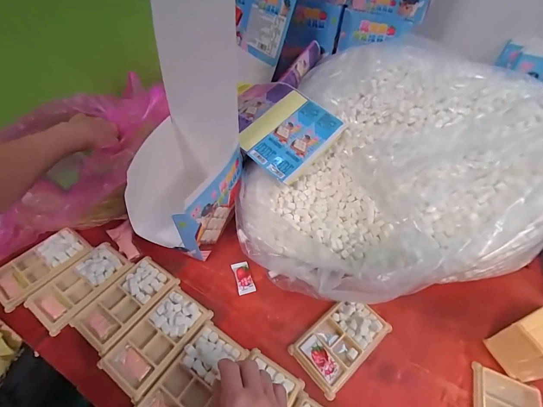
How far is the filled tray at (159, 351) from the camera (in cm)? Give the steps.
Edges: (198, 302), (116, 384)
Actual size ≈ 16.1 cm
Apparent size = √((198 − 116)² + (384 − 302)²) = 116 px
Focal length ≈ 300 px
Depth = focal length × actual size ÷ apparent size = 300 × 16.1 ÷ 116 = 41.6 cm
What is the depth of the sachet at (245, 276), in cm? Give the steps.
Edges: (238, 262), (247, 294)
Actual size ≈ 5.3 cm
Apparent size = √((247 − 238)² + (294 − 262)²) = 33 px
Depth = focal length × actual size ÷ apparent size = 300 × 5.3 ÷ 33 = 48.2 cm
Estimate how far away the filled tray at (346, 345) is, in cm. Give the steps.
Edges: (369, 306), (308, 375)
Actual size ≈ 13.0 cm
Apparent size = √((369 − 308)² + (375 − 306)²) = 92 px
Depth = focal length × actual size ÷ apparent size = 300 × 13.0 ÷ 92 = 42.4 cm
